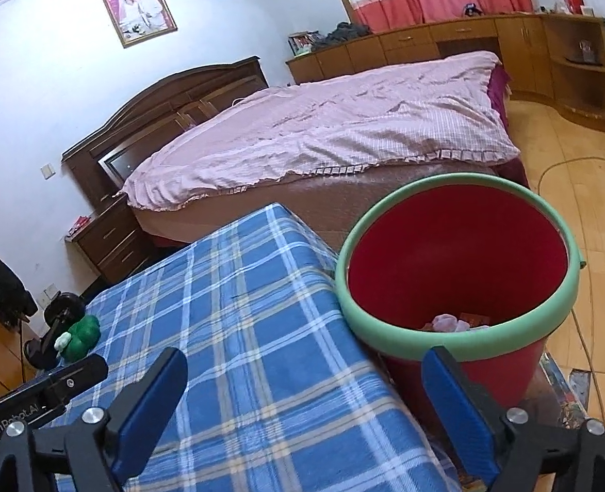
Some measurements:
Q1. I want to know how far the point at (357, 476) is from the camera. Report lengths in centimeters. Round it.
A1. around 16 cm

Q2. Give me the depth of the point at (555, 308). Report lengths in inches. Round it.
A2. around 7 in

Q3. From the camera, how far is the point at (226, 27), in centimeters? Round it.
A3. around 255 cm

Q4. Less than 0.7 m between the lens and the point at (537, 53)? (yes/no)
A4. no

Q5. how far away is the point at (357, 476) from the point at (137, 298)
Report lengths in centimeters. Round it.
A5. around 45 cm

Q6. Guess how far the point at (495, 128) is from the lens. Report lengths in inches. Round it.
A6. around 24 in

